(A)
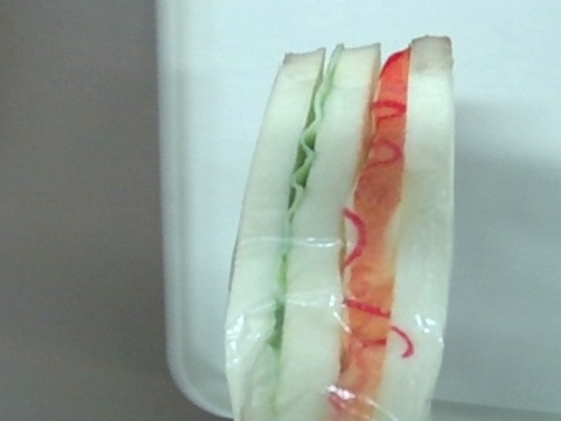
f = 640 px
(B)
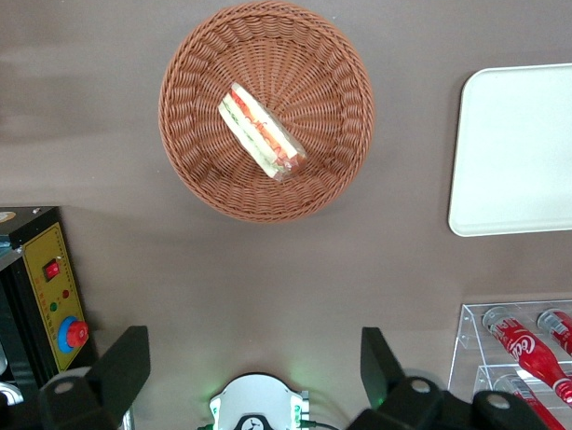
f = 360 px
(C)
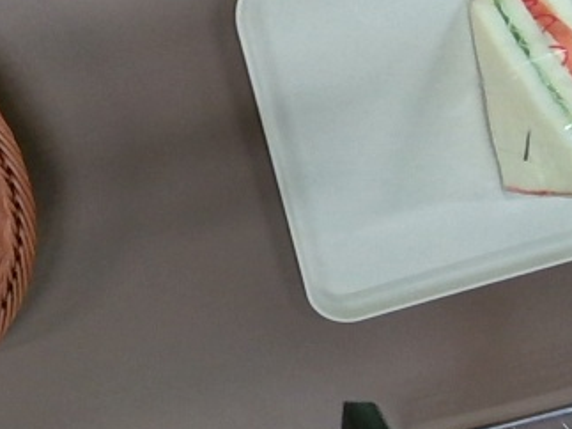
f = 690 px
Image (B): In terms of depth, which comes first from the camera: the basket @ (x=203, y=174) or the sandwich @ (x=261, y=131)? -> the sandwich
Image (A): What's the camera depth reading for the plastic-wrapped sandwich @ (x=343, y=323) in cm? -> approx. 13.2 cm
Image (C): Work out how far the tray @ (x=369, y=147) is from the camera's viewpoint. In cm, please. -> approx. 47.7 cm
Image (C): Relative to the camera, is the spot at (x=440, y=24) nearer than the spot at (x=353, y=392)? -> yes
